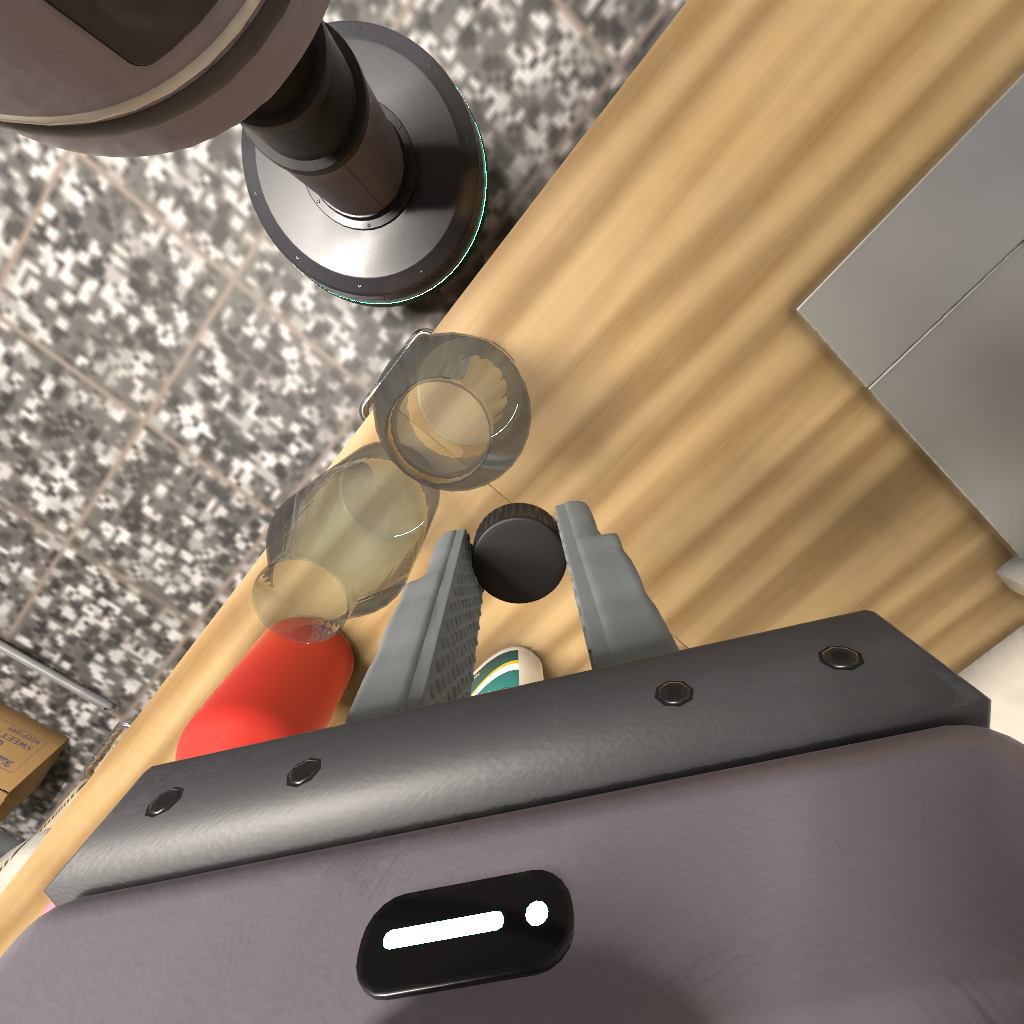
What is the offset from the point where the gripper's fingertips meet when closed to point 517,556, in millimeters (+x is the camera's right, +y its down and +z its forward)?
(0, 3, -12)

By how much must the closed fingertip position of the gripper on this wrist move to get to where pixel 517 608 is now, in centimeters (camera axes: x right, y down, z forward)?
(0.3, 7.8, 29.4)

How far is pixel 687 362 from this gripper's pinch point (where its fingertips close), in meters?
0.296

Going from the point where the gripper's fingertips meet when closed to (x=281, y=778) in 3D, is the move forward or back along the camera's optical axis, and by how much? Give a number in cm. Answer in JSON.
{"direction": "back", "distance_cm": 11.6}

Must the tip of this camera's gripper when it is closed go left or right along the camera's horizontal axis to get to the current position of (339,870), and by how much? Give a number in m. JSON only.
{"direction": "left", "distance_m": 0.020}

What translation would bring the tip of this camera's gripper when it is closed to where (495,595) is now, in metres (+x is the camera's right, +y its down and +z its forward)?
(-0.008, 0.017, -0.007)

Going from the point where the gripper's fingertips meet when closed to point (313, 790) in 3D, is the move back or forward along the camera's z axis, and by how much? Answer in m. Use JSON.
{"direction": "back", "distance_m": 0.120}

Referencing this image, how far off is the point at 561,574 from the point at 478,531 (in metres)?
0.032

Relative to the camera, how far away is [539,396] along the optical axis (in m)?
0.418

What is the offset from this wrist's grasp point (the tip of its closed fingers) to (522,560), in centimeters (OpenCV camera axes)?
(0.1, 0.4, -1.2)

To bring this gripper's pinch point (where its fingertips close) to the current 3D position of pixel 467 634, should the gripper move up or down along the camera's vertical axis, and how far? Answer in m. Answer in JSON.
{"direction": "down", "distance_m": 0.021}

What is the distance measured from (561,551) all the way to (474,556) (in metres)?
0.030

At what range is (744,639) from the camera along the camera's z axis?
71 millimetres

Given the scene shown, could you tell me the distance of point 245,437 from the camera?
4.227ft

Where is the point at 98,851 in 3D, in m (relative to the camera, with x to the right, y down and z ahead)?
(-0.053, 0.043, 0.065)

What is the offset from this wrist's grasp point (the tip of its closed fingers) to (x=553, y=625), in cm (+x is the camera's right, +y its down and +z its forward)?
(3.7, 9.6, 30.0)

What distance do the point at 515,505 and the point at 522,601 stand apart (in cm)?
3.4

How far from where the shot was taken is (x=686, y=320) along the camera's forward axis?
0.400 meters

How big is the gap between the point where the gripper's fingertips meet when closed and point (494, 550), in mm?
15

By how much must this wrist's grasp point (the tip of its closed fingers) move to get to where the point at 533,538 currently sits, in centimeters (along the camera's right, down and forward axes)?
(0.5, -0.4, -1.4)
